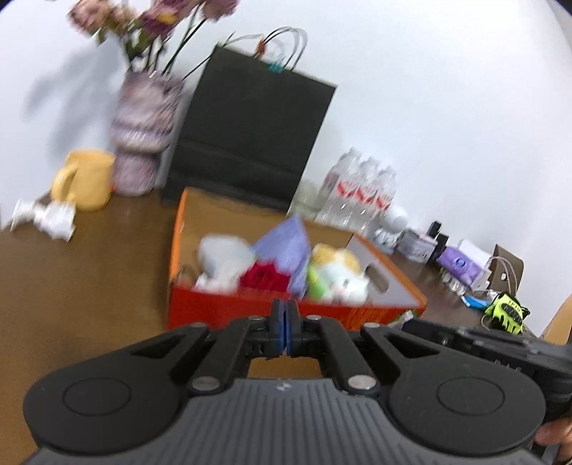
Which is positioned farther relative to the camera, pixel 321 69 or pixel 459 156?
pixel 459 156

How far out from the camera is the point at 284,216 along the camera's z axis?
1.484 ft

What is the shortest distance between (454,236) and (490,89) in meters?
0.597

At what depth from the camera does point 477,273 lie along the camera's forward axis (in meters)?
0.611

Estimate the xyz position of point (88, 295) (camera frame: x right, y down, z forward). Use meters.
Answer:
(-0.205, 0.059, 0.222)

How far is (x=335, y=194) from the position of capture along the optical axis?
0.640 metres

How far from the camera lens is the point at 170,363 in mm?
64

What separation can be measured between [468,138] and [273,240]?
80.3cm

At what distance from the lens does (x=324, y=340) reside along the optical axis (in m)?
0.086

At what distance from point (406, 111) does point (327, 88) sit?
313 mm

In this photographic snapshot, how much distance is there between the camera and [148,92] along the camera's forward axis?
14.67 inches

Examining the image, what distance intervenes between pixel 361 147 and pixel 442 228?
1.540 ft

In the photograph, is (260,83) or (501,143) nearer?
(260,83)

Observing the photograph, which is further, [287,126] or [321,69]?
[321,69]

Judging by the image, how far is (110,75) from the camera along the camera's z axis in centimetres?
42.0

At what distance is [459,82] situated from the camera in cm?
60.0

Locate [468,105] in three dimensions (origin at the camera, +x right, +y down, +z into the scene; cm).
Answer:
(61.0, -44.4, 64.4)

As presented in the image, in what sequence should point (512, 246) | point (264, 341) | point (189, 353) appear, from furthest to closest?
point (512, 246) → point (264, 341) → point (189, 353)

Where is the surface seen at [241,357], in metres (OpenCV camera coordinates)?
(-0.013, 0.037, 0.077)

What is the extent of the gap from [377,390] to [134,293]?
0.908 ft

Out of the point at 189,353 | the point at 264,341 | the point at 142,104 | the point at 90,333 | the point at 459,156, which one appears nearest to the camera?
the point at 189,353

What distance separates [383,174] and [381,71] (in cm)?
28.6

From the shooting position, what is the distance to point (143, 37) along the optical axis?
12.58 inches
